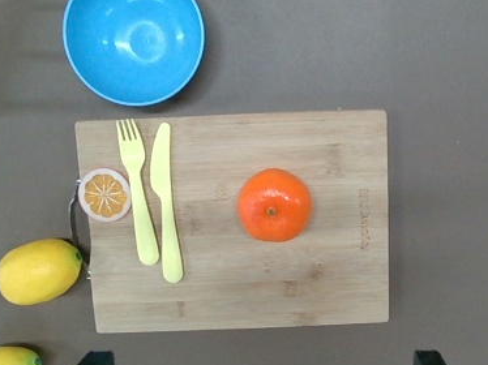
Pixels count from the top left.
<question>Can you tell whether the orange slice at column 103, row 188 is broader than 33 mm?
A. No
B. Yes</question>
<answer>B</answer>
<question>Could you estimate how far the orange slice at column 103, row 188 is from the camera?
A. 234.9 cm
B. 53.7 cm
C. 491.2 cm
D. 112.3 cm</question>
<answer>B</answer>
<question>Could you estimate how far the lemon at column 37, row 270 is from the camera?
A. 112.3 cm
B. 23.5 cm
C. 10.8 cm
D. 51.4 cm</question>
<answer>D</answer>
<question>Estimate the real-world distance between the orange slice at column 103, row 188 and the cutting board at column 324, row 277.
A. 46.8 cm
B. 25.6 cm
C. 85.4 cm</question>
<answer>B</answer>
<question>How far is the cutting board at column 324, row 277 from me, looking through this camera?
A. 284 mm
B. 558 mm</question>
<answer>B</answer>
